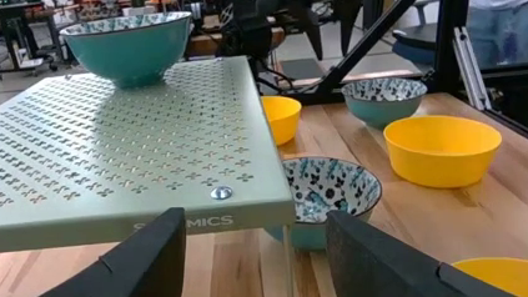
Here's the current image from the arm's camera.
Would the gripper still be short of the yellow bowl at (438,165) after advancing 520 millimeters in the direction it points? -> No.
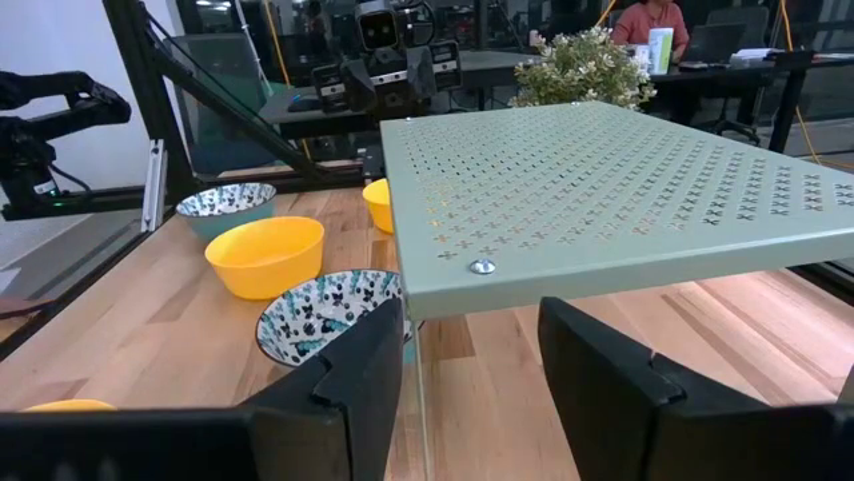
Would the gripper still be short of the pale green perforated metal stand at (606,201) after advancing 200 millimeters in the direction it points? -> No.
